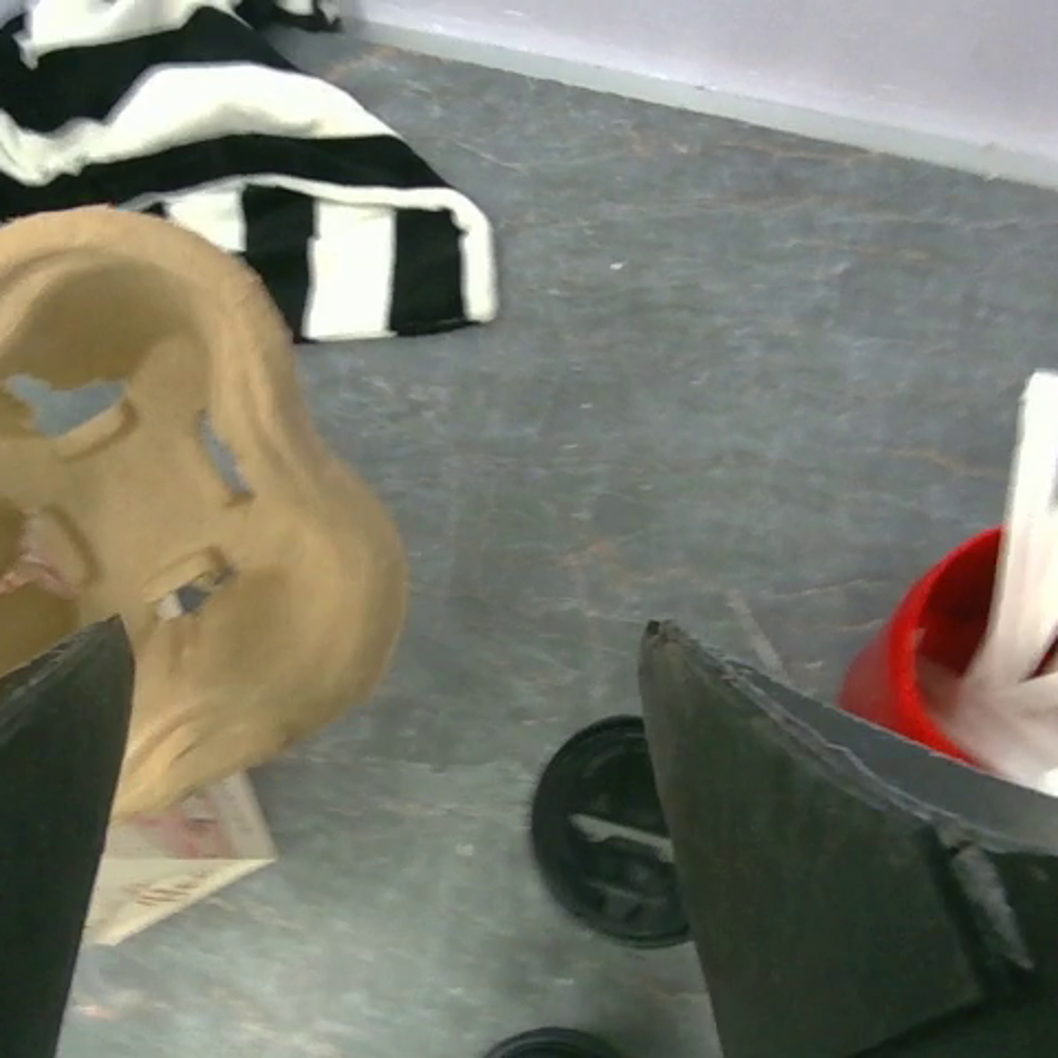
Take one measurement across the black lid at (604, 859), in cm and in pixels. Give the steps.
Actual span ≈ 7.9 cm
Edge pixels: (576, 737), (623, 941)
Span in the image = √((623 - 576)² + (941 - 737)²) = 209 px
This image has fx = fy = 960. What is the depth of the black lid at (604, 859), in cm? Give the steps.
Distance = focal length × actual span / span in the image = 960 × 7.9 / 209 = 36.3 cm
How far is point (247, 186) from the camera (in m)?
0.678
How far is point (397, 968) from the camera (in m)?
0.495
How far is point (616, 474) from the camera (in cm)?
55.0
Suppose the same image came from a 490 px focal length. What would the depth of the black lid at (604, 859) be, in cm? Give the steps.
Distance = focal length × actual span / span in the image = 490 × 7.9 / 209 = 18.5 cm
